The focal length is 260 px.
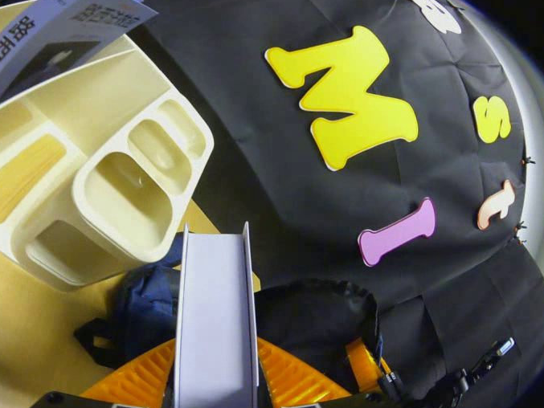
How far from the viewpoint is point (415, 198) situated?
0.683 meters

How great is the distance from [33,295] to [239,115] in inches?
19.73

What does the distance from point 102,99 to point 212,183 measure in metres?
0.362

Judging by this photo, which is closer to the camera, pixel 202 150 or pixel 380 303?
pixel 202 150

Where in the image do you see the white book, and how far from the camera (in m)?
(215,361), 0.091 m

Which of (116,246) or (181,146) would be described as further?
(181,146)

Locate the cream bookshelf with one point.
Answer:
(93,185)

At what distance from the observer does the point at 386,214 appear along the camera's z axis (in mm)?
695

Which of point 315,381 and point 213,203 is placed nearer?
point 315,381

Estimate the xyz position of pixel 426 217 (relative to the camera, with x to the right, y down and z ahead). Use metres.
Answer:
(0.498, 0.027, 0.705)

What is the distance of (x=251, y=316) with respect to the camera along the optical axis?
0.367 feet

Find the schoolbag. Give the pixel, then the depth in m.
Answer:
(157,301), 0.288 m

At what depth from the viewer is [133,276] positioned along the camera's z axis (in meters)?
0.280

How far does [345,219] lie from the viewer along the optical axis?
0.694m

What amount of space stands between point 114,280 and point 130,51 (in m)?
0.339

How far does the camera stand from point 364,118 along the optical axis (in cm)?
55.6

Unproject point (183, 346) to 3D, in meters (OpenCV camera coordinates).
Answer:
(-0.038, 0.074, 0.094)

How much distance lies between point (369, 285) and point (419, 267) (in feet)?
0.708

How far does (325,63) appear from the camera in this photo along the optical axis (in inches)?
18.70

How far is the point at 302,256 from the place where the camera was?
0.767 m
